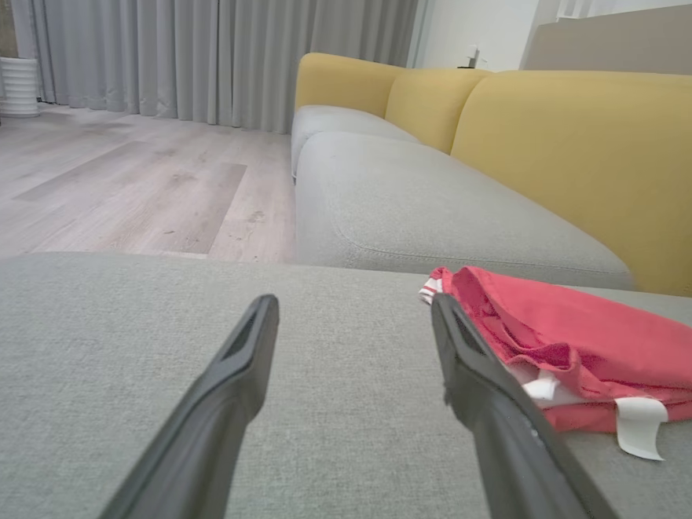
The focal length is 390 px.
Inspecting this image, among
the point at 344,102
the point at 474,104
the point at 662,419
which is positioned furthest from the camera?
the point at 344,102

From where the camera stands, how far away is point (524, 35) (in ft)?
5.563

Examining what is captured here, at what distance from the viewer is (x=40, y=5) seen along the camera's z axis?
9.480 feet

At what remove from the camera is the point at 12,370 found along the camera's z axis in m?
0.210

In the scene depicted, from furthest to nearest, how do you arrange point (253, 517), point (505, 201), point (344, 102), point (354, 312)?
1. point (344, 102)
2. point (505, 201)
3. point (354, 312)
4. point (253, 517)

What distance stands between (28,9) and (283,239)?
3.234 m

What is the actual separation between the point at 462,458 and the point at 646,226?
2.385 ft

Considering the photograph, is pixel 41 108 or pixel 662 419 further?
pixel 41 108

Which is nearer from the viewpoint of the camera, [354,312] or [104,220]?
[354,312]

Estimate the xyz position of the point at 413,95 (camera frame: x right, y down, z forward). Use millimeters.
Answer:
(369, -898, 2127)

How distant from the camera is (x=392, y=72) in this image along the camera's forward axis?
262.8 centimetres

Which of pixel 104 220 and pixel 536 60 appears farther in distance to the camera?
pixel 536 60

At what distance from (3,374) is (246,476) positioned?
0.154m

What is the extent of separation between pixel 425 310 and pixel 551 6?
186.4 centimetres

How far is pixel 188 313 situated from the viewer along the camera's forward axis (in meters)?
0.280

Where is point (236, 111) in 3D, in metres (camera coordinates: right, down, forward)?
(-0.960, -1.297, 3.421)

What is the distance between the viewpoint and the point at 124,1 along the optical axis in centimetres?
297.6

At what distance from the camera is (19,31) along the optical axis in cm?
285.5

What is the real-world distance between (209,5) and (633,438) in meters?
3.763

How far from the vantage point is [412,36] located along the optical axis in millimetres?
3349

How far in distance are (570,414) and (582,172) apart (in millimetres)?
838

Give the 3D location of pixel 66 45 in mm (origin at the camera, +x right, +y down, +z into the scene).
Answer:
(-2194, -1687, 3029)

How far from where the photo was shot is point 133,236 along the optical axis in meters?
1.211
